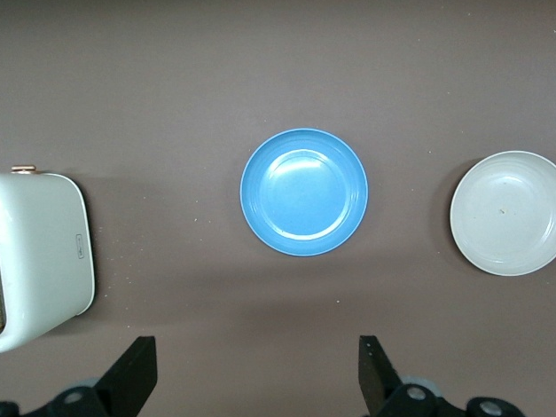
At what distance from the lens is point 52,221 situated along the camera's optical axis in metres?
0.468

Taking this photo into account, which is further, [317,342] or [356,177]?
[317,342]

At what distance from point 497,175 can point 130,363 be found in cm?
59.2

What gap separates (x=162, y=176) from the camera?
1.833 feet

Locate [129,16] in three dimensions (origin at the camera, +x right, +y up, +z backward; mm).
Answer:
(-235, 305, -546)

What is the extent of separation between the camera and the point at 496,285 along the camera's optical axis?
1.841ft

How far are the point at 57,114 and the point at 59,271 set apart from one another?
25.9 centimetres

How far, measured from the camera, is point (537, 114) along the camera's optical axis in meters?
0.546

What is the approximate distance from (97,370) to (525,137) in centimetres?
80.6

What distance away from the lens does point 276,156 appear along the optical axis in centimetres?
54.2

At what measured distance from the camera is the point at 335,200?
1.795ft

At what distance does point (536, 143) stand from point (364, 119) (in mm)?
280

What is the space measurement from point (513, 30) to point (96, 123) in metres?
0.682

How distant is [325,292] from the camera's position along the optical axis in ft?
1.855

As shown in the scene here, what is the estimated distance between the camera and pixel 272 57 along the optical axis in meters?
0.547

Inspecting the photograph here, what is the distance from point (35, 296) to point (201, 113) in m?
0.343

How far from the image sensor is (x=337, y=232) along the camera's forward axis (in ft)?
1.787

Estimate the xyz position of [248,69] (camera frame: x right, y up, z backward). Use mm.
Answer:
(-46, 221, -548)

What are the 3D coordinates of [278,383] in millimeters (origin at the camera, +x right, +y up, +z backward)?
(2, -296, -574)
